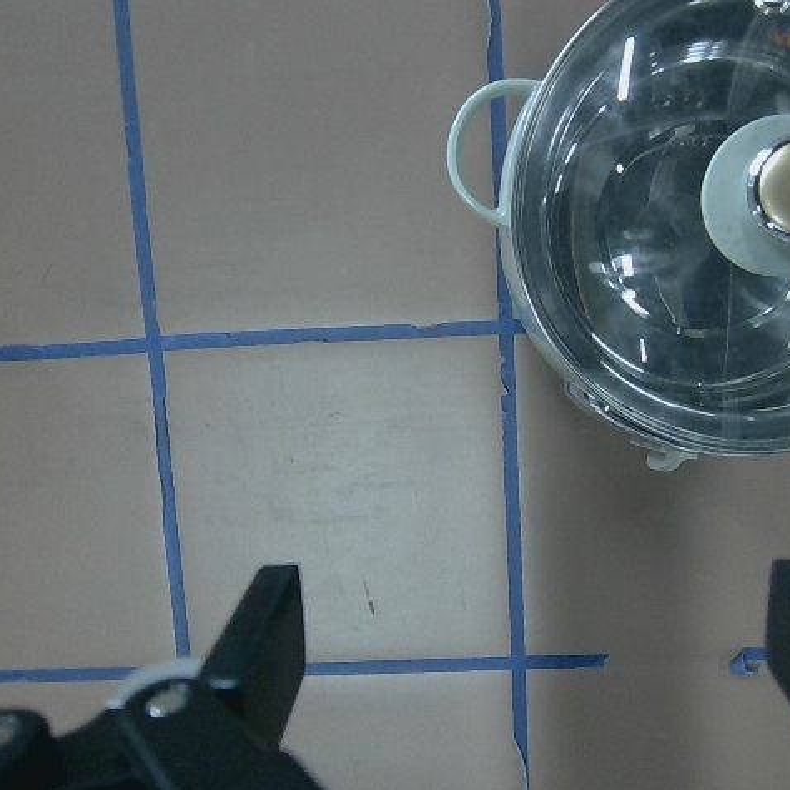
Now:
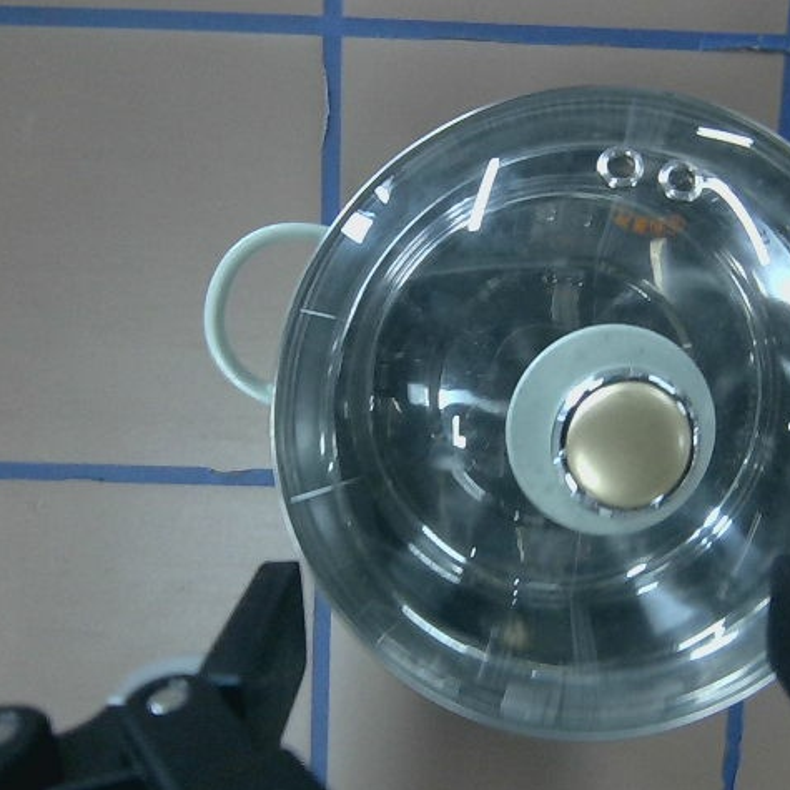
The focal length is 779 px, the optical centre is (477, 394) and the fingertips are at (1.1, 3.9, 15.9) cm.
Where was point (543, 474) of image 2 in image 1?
[732, 232]
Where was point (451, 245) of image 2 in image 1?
[639, 80]
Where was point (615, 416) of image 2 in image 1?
out of view
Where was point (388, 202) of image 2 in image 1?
[596, 41]
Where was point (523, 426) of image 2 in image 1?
[714, 200]
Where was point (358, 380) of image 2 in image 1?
[566, 195]
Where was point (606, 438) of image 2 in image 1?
out of view
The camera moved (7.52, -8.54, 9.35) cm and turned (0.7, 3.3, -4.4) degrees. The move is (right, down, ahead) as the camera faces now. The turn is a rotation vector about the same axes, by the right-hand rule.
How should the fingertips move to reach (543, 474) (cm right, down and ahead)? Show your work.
Same point in image 1: (732, 232)
Lens distortion: small
Corrected for the turn = (732, 232) rotated by (-0.7, -3.3, 4.4) degrees = (694, 263)
Parallax in y = 263 - 474 = -211 px
Pixels from centre = 263 - 394 = -131 px
Depth = (focal length * move down - pixels from centre * move ahead) / parallax = (779 * (-8.54) - (-131) * 9.35) / (-211) = (-6652.66 - (-1224.85)) / (-211) = -5427.81 / (-211) = 25.7 cm
Right of the camera = (x - centre x) * depth / focal length = (543 - 477) * 25.7 / 779 = 2.2 cm
Down from the camera = (y - centre y) * depth / focal length = (474 - 394) * 25.7 / 779 = 2.6 cm
Offset = (right, down, depth) - fingertips = (2.2, 2.6, 25.7) - (1.1, 3.9, 15.9) = (1.1, -1.3, 9.8) cm
Between the fingers? no
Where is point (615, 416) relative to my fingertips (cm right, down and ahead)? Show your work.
Same point in image 1: out of view, so can't triangulate
Depth ~ 23.0 cm
Right of the camera = (x - centre x) * depth / focal length = (615 - 477) * 23.0 / 779 = 4.1 cm
Down from the camera = (y - centre y) * depth / focal length = (416 - 394) * 23.0 / 779 = 0.6 cm
Offset = (right, down, depth) - fingertips = (4.1, 0.6, 23.0) - (1.1, 3.9, 15.9) = (3.0, -3.3, 7.1) cm
Between the fingers? no
